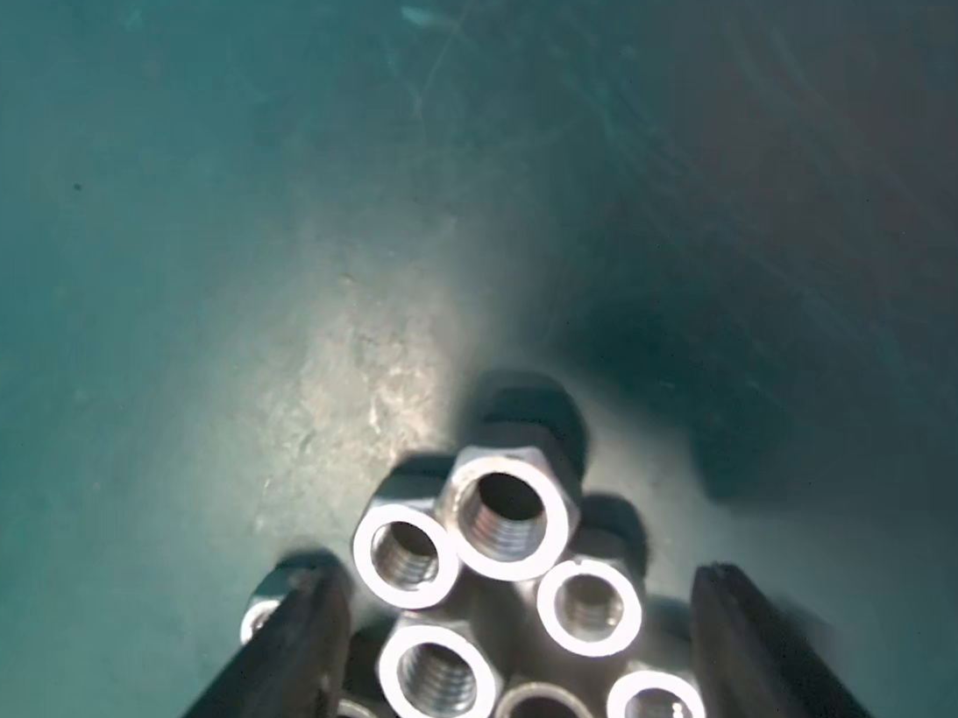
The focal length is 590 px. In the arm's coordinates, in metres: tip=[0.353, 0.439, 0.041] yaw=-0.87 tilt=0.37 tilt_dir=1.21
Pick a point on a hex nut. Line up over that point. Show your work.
Hex nut: at (509, 498)
Spot straight below the gripper: (520, 579)
Error right in the image ≈ -0.003 m
Error up in the image ≈ 0.012 m
Image right, in the arm's axes = (cos(yaw), sin(yaw)) = (cos(-0.87), sin(-0.87)) = (0.645, -0.764)
Image up, in the arm's axes = (-sin(yaw), cos(yaw)) = (0.764, 0.645)
Move = error right · image right + error up · image up = -0.003 · (0.645, -0.764) + 0.012 · (0.764, 0.645) = (0.007, 0.010) m
New position = tip + move = (0.353, 0.439) + (0.007, 0.010) = (0.360, 0.449) m
Distance to move = √(0.007² + 0.010²) = 0.012 m
Lined up already (within 0.02 m)? 0.012 < 0.02, so yes
